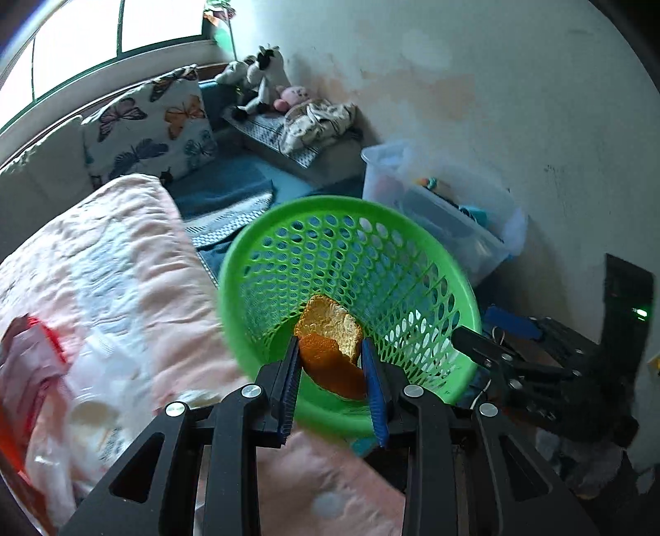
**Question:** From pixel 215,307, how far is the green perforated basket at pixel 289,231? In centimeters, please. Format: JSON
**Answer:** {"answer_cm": 13.3}

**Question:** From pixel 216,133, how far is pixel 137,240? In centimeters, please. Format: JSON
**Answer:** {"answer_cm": 101.6}

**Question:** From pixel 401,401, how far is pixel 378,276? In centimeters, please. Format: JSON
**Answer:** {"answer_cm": 31.3}

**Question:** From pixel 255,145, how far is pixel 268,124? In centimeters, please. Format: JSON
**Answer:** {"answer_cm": 14.2}

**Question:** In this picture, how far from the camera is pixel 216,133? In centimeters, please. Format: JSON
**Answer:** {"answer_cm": 96.4}

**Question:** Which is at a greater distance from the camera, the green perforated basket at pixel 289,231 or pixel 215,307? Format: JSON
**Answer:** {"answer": "green perforated basket at pixel 289,231"}

